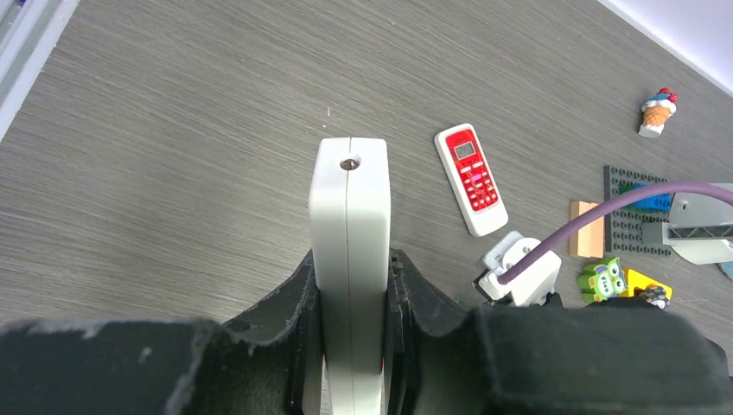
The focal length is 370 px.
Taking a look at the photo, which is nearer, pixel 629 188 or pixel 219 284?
pixel 219 284

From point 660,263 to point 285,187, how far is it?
58.2cm

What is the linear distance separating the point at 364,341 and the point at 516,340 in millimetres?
84

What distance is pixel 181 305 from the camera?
334 millimetres

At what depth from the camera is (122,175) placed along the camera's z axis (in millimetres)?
329

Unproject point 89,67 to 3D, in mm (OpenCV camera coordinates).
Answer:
(-247, -125, 329)

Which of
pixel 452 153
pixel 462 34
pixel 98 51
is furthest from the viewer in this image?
pixel 462 34

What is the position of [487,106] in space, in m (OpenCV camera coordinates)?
(0.157, -0.132, 0.485)

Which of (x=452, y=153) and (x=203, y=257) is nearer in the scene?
(x=203, y=257)

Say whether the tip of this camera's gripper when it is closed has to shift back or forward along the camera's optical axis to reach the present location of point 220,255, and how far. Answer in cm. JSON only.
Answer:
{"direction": "forward", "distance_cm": 20.2}

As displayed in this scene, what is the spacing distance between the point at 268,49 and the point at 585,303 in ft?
1.68

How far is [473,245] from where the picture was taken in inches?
17.83

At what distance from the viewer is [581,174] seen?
53.3 centimetres

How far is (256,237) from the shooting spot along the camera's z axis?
36.4 centimetres

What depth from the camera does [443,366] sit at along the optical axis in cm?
5.0

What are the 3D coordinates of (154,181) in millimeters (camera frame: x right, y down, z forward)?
(-193, -25, 338)

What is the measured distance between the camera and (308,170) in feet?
1.28

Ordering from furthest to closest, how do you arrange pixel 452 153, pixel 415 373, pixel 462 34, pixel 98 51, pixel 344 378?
pixel 462 34 → pixel 452 153 → pixel 98 51 → pixel 344 378 → pixel 415 373

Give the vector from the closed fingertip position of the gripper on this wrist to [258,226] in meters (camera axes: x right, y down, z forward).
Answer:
(-0.103, 0.000, 0.216)

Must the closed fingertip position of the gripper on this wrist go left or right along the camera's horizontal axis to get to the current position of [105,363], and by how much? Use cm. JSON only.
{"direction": "left", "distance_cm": 1.9}

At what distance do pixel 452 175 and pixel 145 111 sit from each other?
323 millimetres

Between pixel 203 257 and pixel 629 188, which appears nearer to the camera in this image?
pixel 203 257

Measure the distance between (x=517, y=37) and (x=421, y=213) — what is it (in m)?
0.30

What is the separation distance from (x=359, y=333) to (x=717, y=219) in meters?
0.66

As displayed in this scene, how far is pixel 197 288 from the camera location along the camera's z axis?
1.118 ft

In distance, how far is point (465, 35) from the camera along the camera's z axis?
1.594 feet

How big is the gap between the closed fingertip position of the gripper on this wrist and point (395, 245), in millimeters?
270
